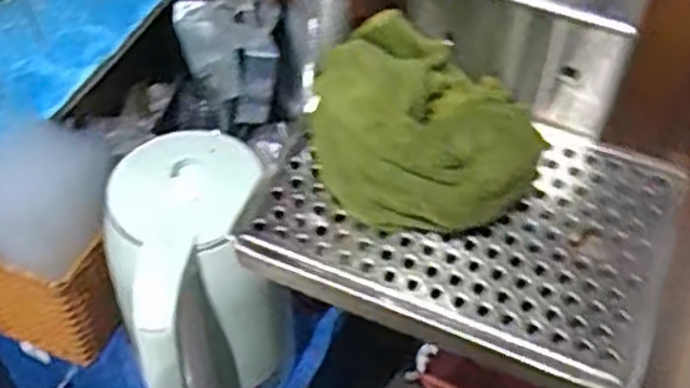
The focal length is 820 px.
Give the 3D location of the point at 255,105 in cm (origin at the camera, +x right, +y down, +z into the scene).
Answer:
(-9.5, -9.3, 86.9)

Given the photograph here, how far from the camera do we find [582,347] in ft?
1.444

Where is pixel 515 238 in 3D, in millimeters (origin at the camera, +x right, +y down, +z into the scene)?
(97, 26, 470)

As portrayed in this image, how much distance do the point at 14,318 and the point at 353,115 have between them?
0.520 meters

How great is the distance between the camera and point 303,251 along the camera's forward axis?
47.4 cm

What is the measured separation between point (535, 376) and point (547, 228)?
0.276 ft

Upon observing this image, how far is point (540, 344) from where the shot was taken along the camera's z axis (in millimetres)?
440

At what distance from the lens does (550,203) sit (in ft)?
1.594

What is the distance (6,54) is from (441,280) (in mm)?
580

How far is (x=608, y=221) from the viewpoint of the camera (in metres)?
0.480

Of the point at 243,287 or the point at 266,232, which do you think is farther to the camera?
the point at 243,287

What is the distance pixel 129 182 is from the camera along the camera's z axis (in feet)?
2.261

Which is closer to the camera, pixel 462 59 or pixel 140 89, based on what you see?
pixel 462 59

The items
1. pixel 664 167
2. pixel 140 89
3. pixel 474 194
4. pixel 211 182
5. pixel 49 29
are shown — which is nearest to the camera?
pixel 474 194

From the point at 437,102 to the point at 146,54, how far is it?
514mm

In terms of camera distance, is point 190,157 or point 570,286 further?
point 190,157

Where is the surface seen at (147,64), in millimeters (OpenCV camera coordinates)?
(-222, -146, 928)

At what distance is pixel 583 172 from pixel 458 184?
98 millimetres

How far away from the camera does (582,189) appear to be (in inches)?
19.43

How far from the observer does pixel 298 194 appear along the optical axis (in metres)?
0.499

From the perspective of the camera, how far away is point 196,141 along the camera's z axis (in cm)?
70.4

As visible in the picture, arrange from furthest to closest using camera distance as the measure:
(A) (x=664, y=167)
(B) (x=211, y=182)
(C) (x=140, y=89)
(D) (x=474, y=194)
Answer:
1. (C) (x=140, y=89)
2. (B) (x=211, y=182)
3. (A) (x=664, y=167)
4. (D) (x=474, y=194)

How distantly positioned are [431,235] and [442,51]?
0.113 m
